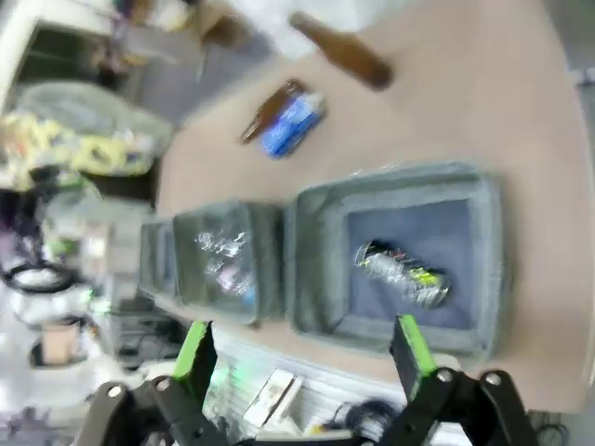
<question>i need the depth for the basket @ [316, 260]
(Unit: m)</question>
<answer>Approx. 0.516 m</answer>
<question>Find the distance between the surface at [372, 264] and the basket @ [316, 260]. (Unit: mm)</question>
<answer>Approx. 114 mm</answer>
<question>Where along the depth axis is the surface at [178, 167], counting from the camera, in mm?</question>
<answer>Approx. 1028 mm</answer>
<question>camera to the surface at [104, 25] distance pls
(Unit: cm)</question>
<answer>Approx. 371.1 cm</answer>
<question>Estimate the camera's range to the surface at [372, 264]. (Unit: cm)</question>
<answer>Approx. 42.4 cm</answer>
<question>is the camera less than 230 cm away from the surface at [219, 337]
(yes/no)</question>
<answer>Yes</answer>
